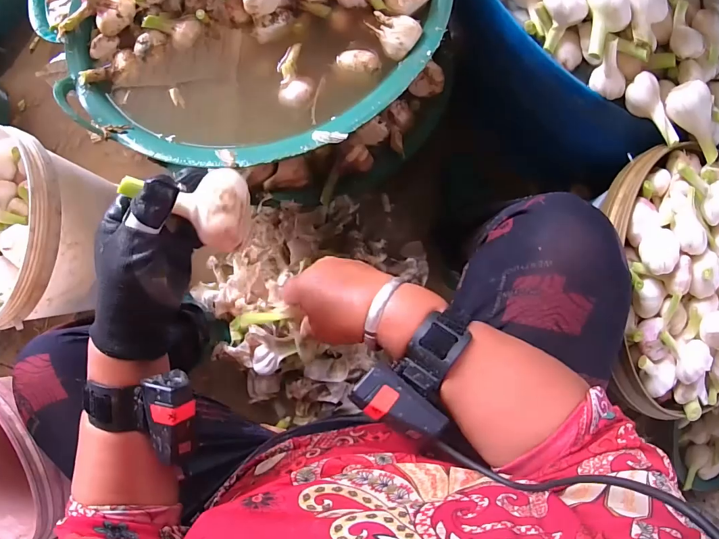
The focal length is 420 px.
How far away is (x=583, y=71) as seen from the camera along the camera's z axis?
0.41 m

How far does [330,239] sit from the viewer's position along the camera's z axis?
684 mm

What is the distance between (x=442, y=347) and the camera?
0.28 m

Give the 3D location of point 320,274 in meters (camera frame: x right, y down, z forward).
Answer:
(-0.031, 0.004, 0.331)

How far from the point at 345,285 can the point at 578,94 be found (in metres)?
0.37

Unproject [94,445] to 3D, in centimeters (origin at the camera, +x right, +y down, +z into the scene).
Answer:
(-18.7, 14.1, 24.4)

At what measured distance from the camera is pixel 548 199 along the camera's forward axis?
0.33m

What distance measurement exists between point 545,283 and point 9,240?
0.67 meters

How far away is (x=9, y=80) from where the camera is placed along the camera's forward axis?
777mm

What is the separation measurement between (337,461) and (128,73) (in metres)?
0.50

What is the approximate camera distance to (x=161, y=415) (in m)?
0.24

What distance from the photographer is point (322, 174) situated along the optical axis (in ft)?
1.89

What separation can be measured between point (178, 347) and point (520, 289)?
445 millimetres

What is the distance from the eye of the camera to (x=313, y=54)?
1.393 ft

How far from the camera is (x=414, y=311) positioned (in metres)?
0.30

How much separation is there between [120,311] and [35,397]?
183 mm

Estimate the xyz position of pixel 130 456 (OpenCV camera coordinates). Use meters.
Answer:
(-0.158, 0.144, 0.248)
